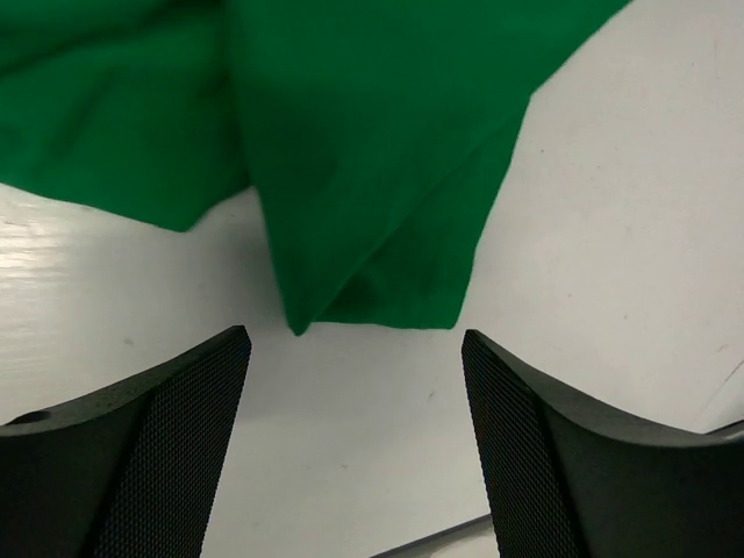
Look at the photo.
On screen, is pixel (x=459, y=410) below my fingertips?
Yep.
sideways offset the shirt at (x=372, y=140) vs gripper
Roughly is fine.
6 mm right.
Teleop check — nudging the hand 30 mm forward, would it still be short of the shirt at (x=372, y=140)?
Yep.
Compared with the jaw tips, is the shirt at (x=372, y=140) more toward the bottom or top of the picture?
Top.
